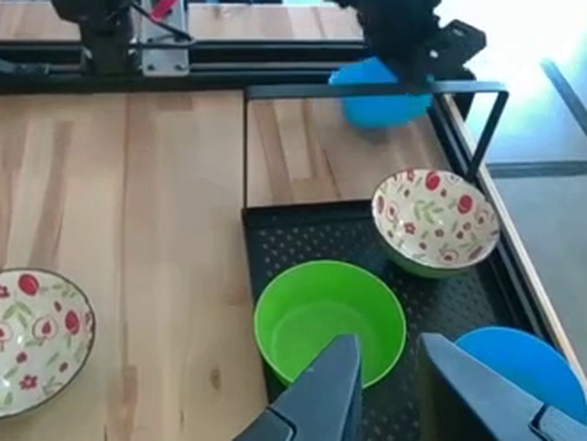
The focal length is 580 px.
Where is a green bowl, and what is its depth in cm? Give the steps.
Position in the image: (326, 299)
Edge pixels: (255, 324), (404, 324)
Apparent size = 404 - 255 = 149 px
True size ≈ 11.8 cm
Depth = focal length · true size / apparent size = 580 · 11.8 / 149 = 45.9 cm
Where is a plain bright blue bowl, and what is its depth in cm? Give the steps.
Position in the image: (509, 349)
Edge pixels: (477, 329), (586, 400)
Apparent size = √((586 - 477)² + (400 - 329)²) = 130 px
True size ≈ 9.6 cm
Depth = focal length · true size / apparent size = 580 · 9.6 / 130 = 42.8 cm
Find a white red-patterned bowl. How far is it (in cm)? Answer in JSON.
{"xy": [2, 340], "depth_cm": 44.8}
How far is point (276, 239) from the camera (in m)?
0.554
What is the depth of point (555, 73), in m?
2.387
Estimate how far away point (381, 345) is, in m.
0.473
